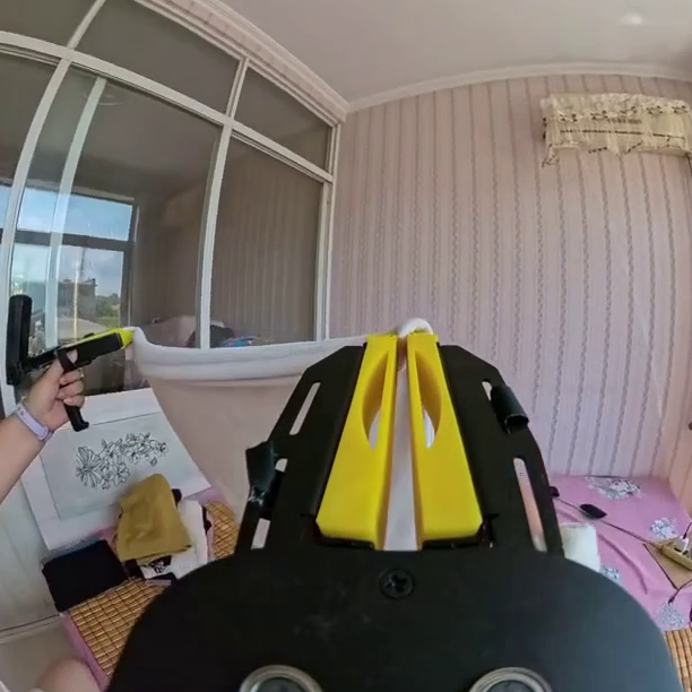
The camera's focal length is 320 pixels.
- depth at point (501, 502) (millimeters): 58
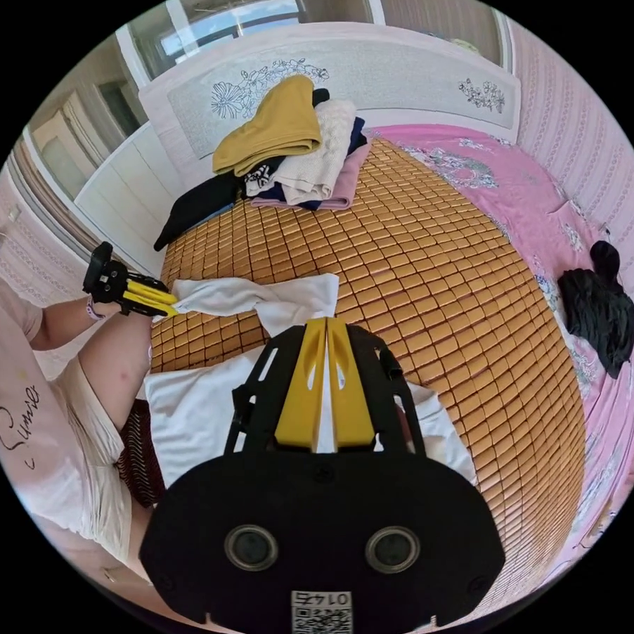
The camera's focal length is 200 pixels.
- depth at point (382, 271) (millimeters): 341
